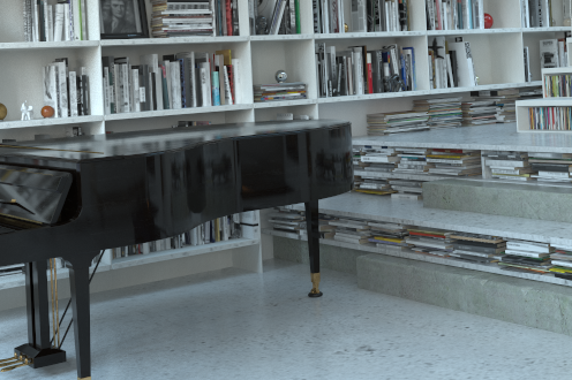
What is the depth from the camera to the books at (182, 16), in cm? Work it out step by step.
Edge pixels: (152, 15), (212, 16)
Actual span across the view ~ 31.9 cm
Span in pixels = sqrt((212 - 152)**2 + (16 - 15)**2) = 60 px
Focal length ~ 1020 px
Distance = focal length * actual span / span in pixels = 1020 * 31.9 / 60 = 542.3 cm
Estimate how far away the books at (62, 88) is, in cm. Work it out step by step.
Edge pixels: (60, 58), (65, 116)
Actual span across the view ~ 28.9 cm
Span in pixels = sqrt((65 - 60)**2 + (116 - 58)**2) = 58 px
Distance = focal length * actual span / span in pixels = 1020 * 28.9 / 58 = 508.2 cm
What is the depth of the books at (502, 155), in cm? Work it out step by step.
Edge pixels: (483, 154), (528, 156)
Actual span across the view ~ 22.5 cm
Span in pixels = sqrt((528 - 483)**2 + (156 - 154)**2) = 45 px
Distance = focal length * actual span / span in pixels = 1020 * 22.5 / 45 = 510.0 cm
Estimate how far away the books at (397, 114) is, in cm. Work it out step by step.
Edge pixels: (366, 116), (420, 112)
Actual span across the view ~ 34.0 cm
Span in pixels = sqrt((420 - 366)**2 + (116 - 112)**2) = 54 px
Distance = focal length * actual span / span in pixels = 1020 * 34.0 / 54 = 642.2 cm
